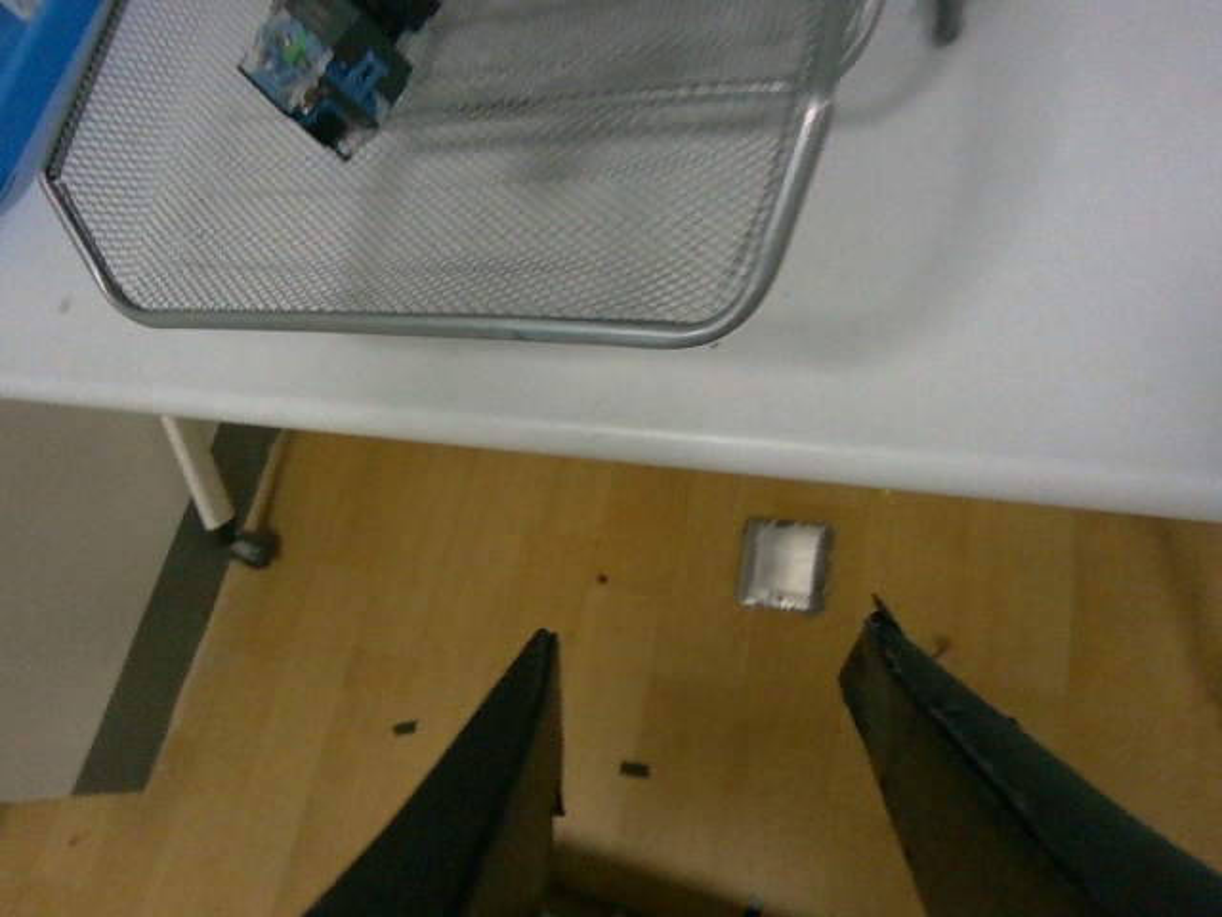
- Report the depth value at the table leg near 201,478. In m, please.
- 1.169 m
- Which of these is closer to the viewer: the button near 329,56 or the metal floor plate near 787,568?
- the button
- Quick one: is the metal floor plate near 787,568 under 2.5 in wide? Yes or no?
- no
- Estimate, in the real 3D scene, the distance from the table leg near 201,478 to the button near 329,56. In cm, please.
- 109.6 cm
